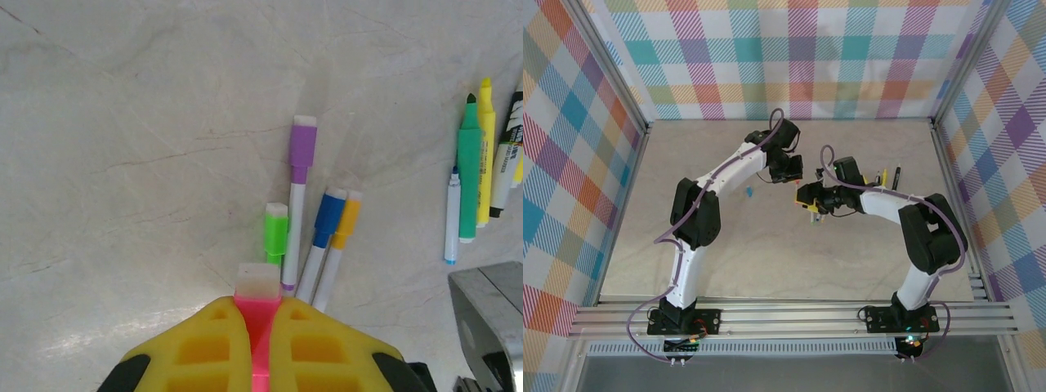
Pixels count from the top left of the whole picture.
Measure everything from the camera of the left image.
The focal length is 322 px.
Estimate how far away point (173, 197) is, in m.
0.18
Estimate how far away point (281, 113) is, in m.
0.19
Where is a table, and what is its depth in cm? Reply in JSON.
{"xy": [123, 162], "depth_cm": 16.2}
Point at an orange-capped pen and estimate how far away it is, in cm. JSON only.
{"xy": [344, 225], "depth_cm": 21.6}
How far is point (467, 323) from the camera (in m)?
0.10
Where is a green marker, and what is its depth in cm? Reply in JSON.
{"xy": [467, 170], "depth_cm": 25.7}
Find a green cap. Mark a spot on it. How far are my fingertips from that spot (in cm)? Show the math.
Where the fingertips would meet: at (259, 318), depth: about 9.3 cm
Green cap: at (276, 232), depth: about 19.4 cm
Ahead = object depth - fingertip depth = 19.4 - 9.3 = 10.1 cm
Right of the fingertips: about 1.1 cm
Down from the fingertips: about -1.3 cm
Distance = sqrt(ahead^2 + right^2 + down^2) = sqrt(10.1^2 + 1.1^2 + (-1.3)^2) = 10.2 cm
